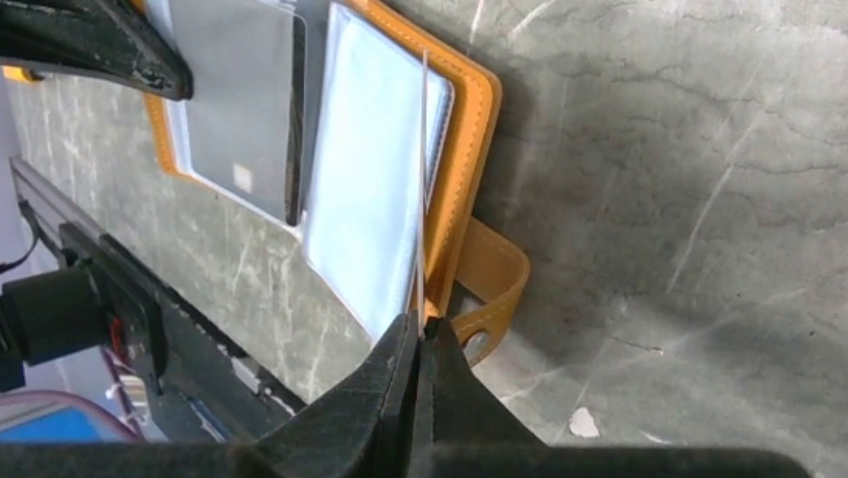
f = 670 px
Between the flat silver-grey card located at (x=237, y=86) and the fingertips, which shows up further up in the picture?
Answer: The flat silver-grey card located at (x=237, y=86)
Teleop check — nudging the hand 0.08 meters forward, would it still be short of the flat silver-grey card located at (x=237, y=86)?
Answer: Yes
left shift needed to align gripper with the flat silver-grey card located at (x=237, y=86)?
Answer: Yes
